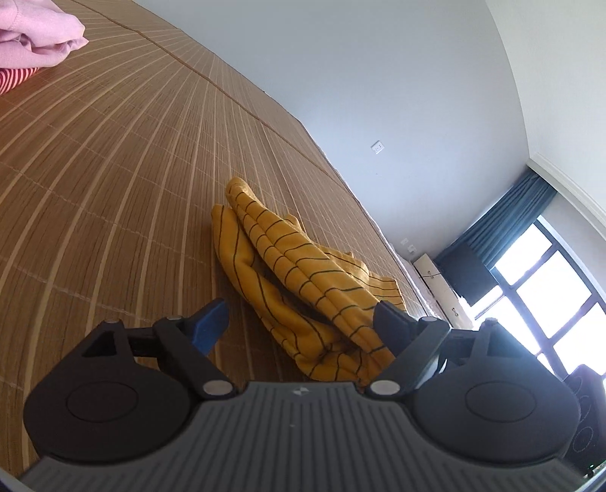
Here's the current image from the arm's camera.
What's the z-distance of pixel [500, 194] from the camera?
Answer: Close to 282.4 cm.
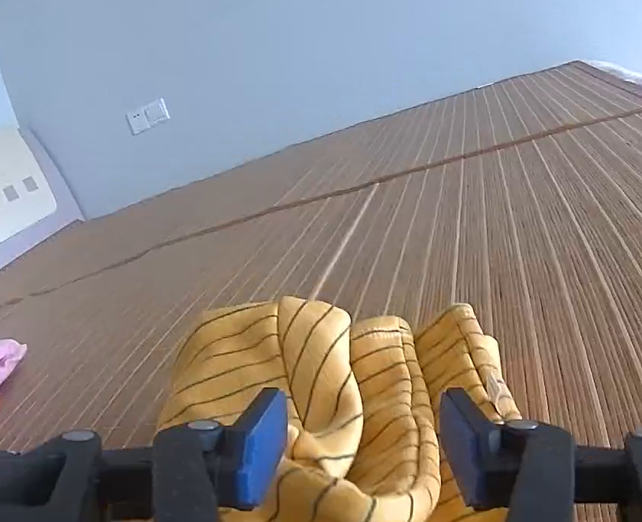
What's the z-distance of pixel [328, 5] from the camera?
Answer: Close to 168.4 cm.
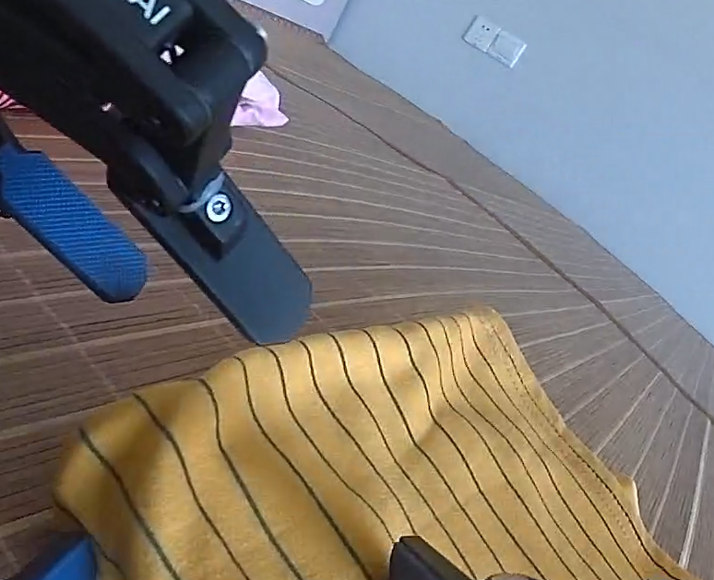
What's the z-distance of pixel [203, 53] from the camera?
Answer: Close to 9.1 cm.
